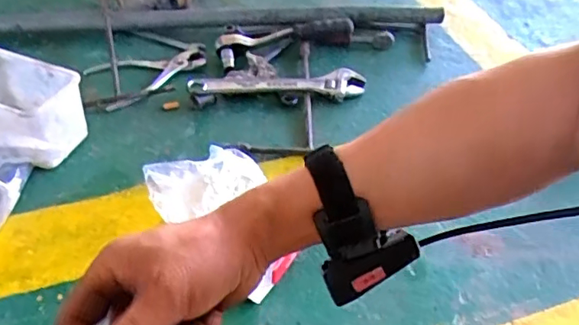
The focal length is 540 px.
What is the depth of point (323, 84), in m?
0.881
